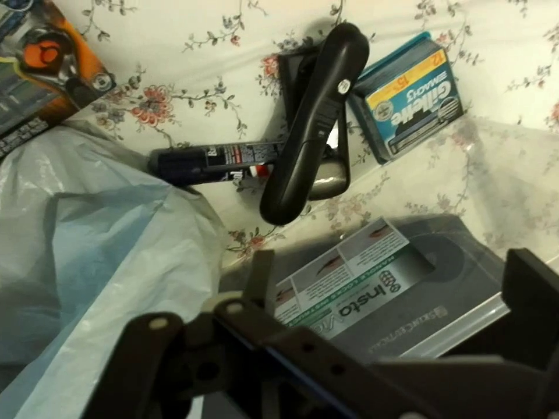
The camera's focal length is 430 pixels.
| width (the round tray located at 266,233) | no round tray in this image |
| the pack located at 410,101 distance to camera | 41.3 centimeters |
